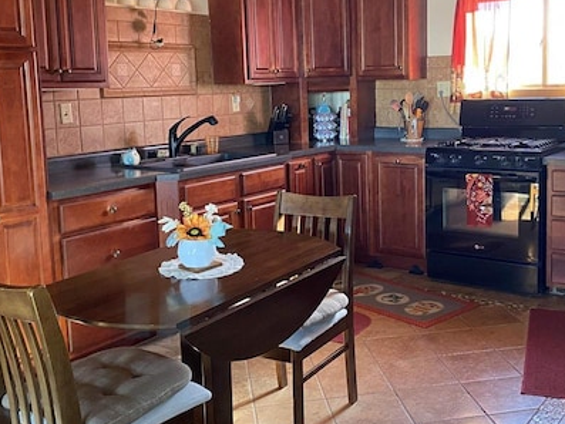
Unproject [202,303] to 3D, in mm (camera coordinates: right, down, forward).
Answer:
(-226, 262, 2027)

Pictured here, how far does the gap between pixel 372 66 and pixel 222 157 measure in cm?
135

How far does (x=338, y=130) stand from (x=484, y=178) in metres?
1.41

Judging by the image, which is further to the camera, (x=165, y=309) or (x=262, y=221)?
(x=262, y=221)

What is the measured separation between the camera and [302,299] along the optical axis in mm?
2301

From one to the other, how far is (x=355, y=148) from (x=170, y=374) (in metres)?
2.96

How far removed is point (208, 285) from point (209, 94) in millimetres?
2808

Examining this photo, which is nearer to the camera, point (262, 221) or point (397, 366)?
point (397, 366)

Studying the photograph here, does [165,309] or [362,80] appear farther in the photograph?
[362,80]

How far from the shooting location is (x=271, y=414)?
2.89 m

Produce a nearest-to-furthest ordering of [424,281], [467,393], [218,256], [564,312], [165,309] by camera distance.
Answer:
[165,309] → [218,256] → [467,393] → [564,312] → [424,281]

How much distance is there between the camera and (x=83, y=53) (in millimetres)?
3625

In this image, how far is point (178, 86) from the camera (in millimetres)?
4560

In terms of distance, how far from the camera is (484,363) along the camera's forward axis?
3.23 m

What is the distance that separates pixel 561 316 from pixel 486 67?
1862 mm

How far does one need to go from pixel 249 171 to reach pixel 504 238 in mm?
1642

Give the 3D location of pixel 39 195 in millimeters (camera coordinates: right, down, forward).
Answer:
(-1084, -78, 3193)

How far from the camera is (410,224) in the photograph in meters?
4.69

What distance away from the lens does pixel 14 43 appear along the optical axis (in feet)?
9.96

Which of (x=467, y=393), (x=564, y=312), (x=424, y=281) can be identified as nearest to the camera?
(x=467, y=393)

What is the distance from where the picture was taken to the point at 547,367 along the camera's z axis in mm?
3129

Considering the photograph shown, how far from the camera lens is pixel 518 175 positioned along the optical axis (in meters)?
4.06

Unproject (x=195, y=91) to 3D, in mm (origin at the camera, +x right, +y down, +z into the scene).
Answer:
(-586, -819, 4690)
